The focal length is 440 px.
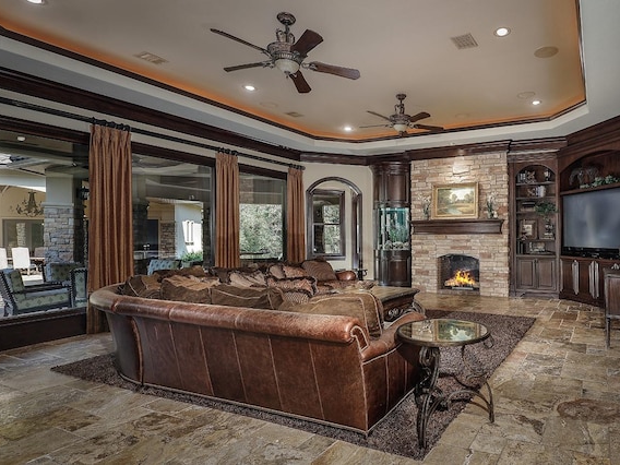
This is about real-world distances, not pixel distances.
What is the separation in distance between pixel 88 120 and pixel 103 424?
3.91 m

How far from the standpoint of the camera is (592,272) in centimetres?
698

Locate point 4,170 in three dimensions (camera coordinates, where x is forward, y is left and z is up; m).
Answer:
(5.08, 3.45, 0.70)

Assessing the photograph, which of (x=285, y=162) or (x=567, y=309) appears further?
(x=285, y=162)

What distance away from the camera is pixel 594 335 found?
5153mm

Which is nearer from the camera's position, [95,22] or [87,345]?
[95,22]

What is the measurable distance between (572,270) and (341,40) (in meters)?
5.88

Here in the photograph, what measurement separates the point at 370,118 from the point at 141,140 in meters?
3.74

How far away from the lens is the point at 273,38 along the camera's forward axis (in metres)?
4.49

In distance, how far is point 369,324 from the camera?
2.84 meters

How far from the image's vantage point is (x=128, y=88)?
533 cm

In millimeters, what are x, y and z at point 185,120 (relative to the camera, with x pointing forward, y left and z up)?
(6686, 1881, 1688)

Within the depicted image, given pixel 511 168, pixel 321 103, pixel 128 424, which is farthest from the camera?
pixel 511 168

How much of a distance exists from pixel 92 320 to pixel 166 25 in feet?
12.0

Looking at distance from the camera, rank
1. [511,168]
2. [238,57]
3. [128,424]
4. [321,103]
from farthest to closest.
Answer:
1. [511,168]
2. [321,103]
3. [238,57]
4. [128,424]

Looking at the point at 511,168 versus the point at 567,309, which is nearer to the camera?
the point at 567,309

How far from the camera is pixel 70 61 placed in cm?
475

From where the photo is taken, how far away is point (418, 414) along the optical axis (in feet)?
8.50

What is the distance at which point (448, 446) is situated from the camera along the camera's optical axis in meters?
2.52

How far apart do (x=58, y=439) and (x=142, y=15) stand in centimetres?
349

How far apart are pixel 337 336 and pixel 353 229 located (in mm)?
7338

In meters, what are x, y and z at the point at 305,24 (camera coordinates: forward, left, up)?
(4.15, 0.04, 1.97)

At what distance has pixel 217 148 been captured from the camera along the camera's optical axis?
739cm
